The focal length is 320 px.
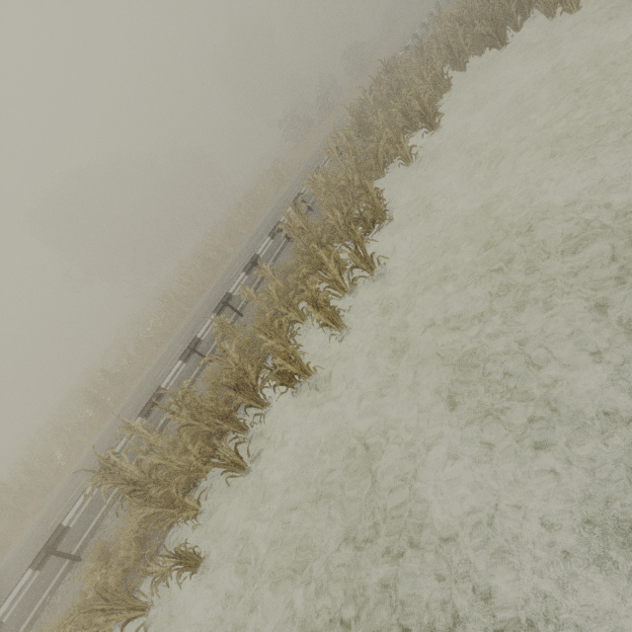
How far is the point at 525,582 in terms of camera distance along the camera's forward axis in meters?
3.09

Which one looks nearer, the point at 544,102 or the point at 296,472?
the point at 296,472

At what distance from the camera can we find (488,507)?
12.0 ft

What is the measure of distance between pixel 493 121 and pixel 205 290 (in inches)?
669

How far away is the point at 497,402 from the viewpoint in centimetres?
434

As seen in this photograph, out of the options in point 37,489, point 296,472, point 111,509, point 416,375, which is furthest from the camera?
point 37,489

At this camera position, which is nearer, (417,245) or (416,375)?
(416,375)

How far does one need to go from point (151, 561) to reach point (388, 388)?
6.08 metres

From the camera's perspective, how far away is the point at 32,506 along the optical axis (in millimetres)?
14414

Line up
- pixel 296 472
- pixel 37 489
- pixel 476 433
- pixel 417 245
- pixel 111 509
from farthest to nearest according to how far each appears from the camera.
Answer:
pixel 37 489, pixel 111 509, pixel 417 245, pixel 296 472, pixel 476 433

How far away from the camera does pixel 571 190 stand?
580cm

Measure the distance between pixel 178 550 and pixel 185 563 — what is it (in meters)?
0.23

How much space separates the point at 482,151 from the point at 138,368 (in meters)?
19.2

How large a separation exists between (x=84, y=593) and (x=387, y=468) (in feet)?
23.9

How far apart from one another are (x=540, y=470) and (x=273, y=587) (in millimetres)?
4269

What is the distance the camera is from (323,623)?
4102mm

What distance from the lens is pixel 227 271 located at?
1819cm

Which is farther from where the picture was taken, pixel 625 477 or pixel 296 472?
pixel 296 472
